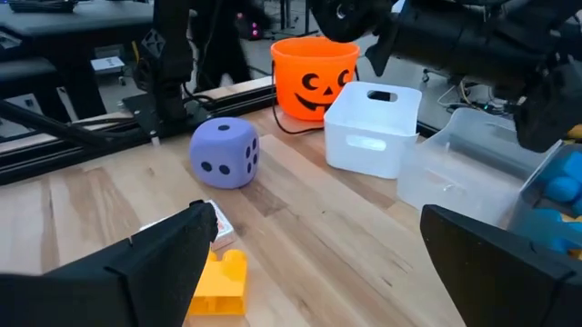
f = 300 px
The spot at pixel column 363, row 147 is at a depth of 434mm.
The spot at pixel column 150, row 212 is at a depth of 393mm.
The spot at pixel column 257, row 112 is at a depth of 655mm.
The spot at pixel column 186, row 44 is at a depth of 484mm.
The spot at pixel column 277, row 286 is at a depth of 304mm.
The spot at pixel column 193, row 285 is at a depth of 90mm.
